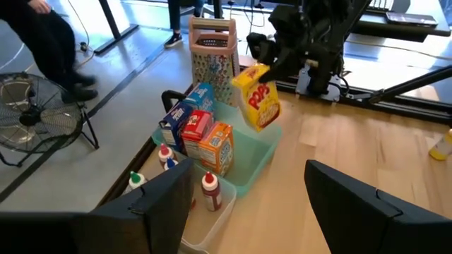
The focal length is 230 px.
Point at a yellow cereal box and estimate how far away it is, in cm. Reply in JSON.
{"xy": [258, 106], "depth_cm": 44.4}
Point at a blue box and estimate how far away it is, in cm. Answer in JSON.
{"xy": [185, 112], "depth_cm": 49.3}
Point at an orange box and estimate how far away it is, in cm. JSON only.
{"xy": [217, 147], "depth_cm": 42.5}
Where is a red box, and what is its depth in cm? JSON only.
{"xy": [196, 127], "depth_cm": 45.5}
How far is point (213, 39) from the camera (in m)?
0.55
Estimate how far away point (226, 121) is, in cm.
63.8
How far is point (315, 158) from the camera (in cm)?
55.3
